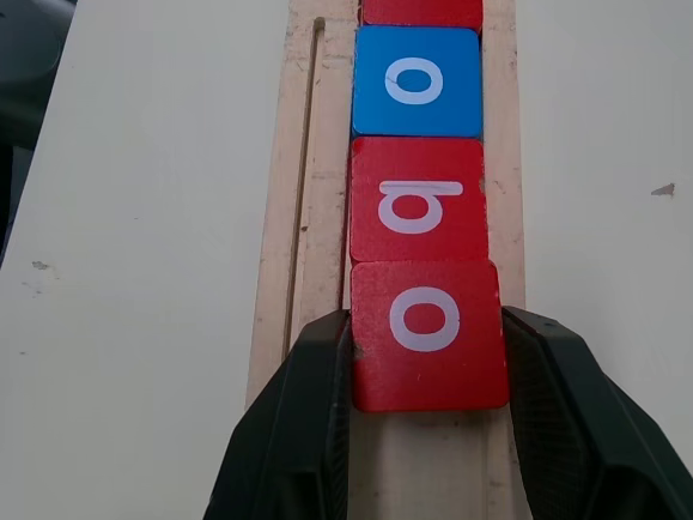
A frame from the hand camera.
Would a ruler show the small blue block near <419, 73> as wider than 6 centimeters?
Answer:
no
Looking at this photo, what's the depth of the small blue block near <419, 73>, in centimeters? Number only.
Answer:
11.3
